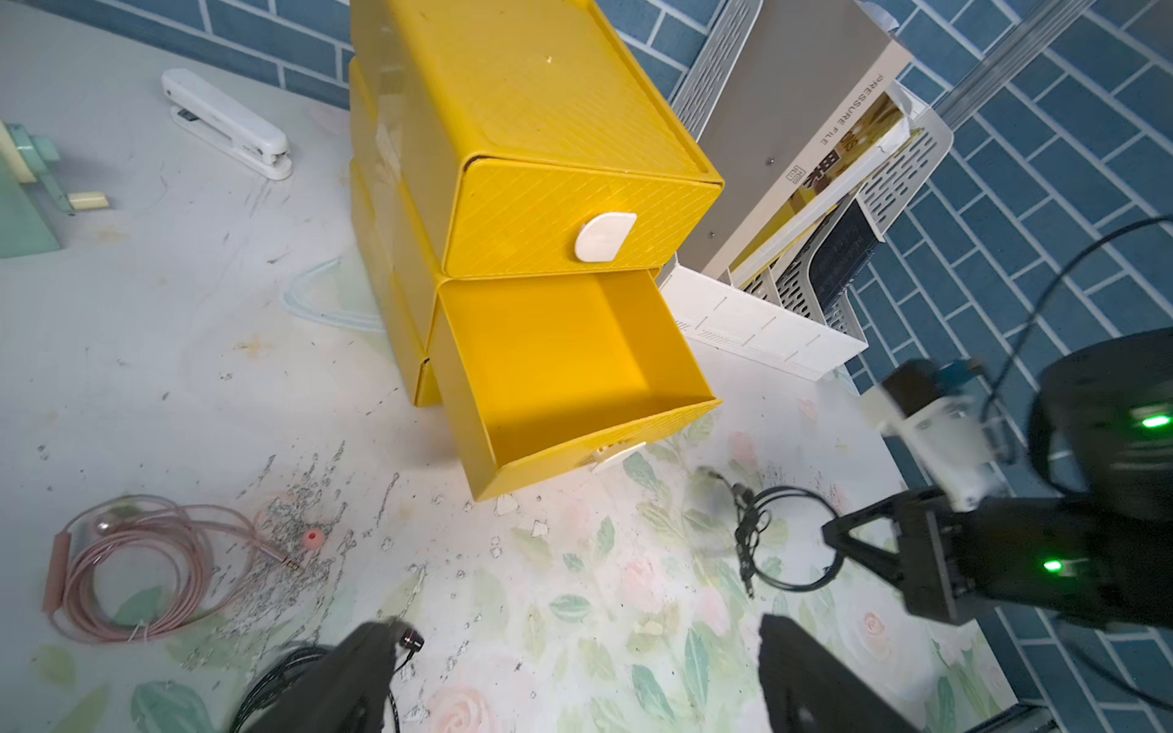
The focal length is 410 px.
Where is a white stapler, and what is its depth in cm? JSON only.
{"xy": [225, 124], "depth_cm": 37.0}
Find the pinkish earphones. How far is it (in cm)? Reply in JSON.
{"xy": [139, 570], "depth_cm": 23.6}
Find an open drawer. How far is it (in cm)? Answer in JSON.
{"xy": [559, 369], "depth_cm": 32.3}
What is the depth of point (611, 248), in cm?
26.0
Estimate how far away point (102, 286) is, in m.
0.295
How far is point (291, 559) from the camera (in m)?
0.269
